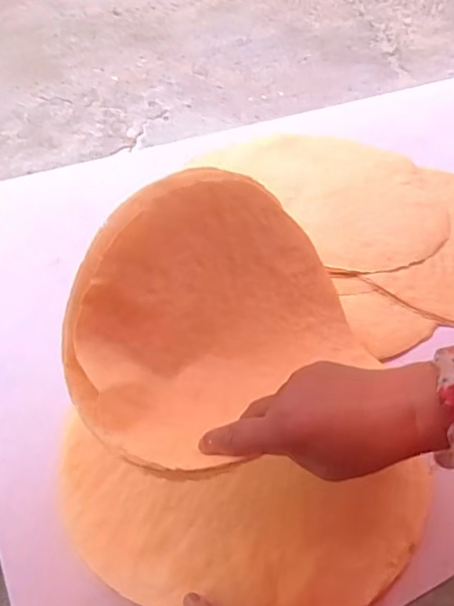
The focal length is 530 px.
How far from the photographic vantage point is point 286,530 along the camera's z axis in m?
0.502

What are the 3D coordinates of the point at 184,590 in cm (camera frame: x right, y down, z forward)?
(-3.6, 24.3, 43.1)

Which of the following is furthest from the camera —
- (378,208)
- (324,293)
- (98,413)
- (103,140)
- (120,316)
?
(103,140)

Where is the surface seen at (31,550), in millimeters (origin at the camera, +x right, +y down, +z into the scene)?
(-185, 235, 481)

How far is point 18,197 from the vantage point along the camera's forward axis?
862 millimetres

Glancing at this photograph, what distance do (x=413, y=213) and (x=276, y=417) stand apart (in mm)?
622

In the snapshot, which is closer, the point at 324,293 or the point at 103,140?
the point at 324,293

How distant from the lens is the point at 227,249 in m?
0.525

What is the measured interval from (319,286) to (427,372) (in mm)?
300

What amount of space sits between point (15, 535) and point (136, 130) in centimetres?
239.6

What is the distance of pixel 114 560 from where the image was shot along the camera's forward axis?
445mm

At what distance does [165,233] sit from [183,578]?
11.86 inches

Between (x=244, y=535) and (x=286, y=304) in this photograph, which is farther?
(x=286, y=304)

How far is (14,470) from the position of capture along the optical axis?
526 millimetres

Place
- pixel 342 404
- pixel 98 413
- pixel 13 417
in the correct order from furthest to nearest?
1. pixel 13 417
2. pixel 98 413
3. pixel 342 404

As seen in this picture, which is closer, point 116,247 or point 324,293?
point 116,247

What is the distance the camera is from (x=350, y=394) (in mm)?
336

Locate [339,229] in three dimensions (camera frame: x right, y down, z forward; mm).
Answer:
(168, -110, 805)

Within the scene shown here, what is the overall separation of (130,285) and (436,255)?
1.695 ft

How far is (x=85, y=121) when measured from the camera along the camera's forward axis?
8.683 ft

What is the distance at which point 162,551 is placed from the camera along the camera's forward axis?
0.462 metres

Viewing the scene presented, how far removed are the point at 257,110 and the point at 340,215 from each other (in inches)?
82.61

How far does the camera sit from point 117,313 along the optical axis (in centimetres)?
44.0
